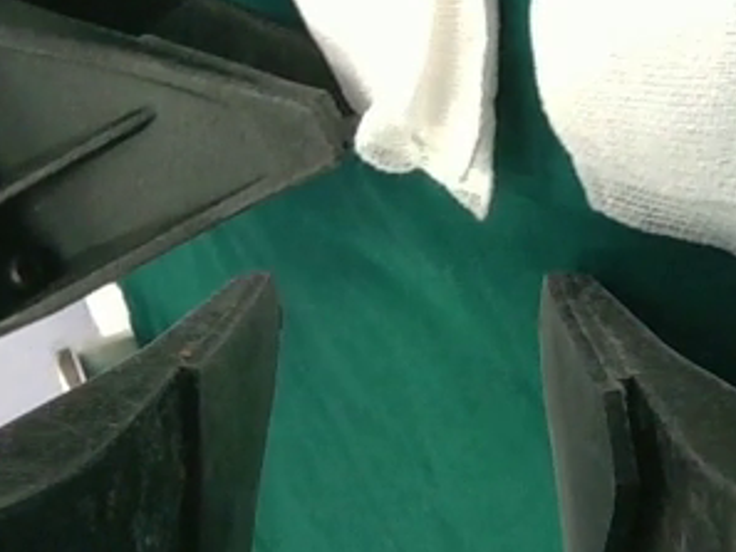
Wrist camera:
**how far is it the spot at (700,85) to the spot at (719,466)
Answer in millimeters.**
51 millimeters

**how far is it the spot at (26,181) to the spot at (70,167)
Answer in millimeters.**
9 millimeters

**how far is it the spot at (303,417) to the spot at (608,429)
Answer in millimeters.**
227 millimeters

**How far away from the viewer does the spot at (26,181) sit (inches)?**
7.3 inches

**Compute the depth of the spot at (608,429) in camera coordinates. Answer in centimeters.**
8.9 centimeters

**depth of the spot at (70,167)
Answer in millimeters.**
186 millimeters

